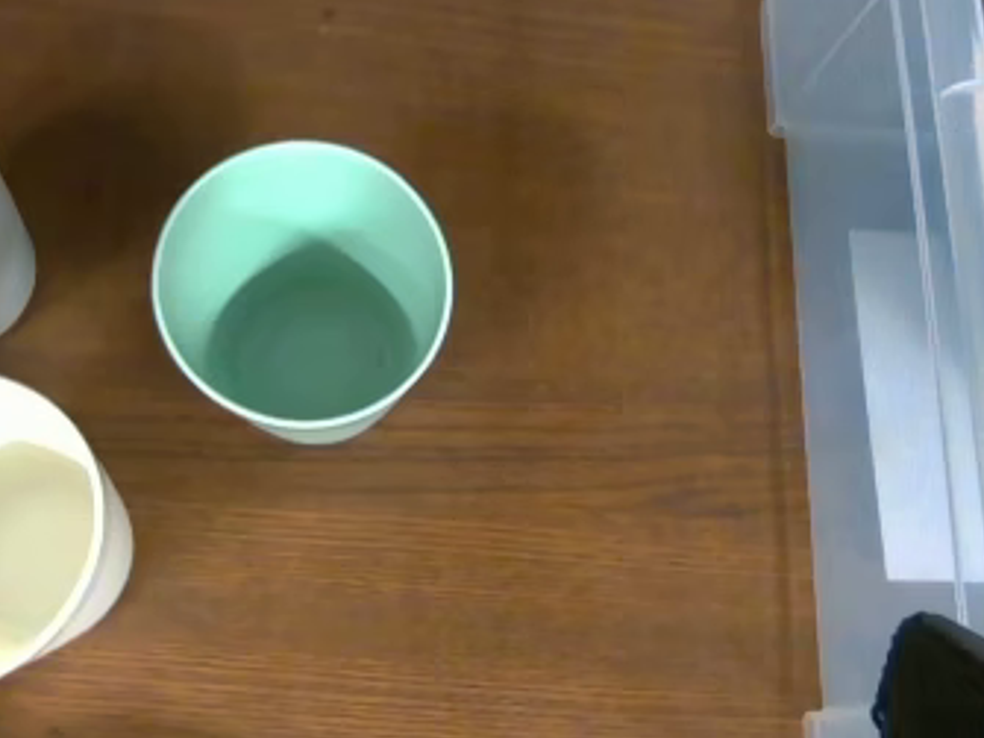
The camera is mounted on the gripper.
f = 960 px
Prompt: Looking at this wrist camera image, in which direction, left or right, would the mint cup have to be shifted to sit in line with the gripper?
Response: Right

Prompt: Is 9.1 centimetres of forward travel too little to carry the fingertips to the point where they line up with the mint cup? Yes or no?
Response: Yes

